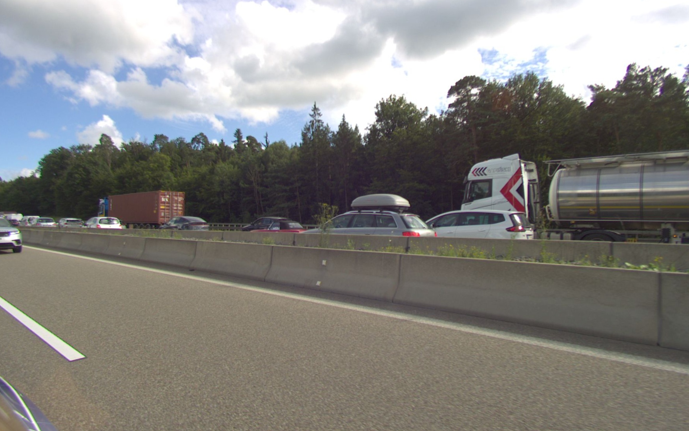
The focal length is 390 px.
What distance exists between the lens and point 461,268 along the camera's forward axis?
605cm

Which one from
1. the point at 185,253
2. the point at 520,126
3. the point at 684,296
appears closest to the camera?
the point at 684,296

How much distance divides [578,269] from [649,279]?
0.71m

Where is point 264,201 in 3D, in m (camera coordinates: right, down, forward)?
(-16.16, -2.80, 78.48)

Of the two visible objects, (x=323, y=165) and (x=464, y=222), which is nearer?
(x=464, y=222)

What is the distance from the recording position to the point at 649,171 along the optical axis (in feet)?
43.5

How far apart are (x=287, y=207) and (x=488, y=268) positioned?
197 feet

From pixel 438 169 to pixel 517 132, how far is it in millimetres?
10584

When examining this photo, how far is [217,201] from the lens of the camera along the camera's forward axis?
7627cm

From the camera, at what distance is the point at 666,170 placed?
42.4 feet

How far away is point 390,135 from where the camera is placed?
61.9 m

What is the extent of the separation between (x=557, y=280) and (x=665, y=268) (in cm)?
124

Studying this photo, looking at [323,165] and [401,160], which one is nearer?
[401,160]

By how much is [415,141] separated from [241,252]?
4659 cm

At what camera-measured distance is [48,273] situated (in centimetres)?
1082

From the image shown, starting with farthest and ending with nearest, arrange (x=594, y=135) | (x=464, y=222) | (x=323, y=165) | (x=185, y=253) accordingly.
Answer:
(x=323, y=165), (x=594, y=135), (x=464, y=222), (x=185, y=253)

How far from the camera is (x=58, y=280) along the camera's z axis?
9376mm

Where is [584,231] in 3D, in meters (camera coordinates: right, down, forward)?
(9.31, 0.58, 15.46)

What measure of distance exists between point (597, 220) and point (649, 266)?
10149mm

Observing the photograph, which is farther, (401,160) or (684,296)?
(401,160)

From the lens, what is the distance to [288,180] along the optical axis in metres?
69.2

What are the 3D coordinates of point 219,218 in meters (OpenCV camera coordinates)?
(-25.18, 0.58, 78.46)

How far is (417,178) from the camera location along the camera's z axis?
5172 centimetres
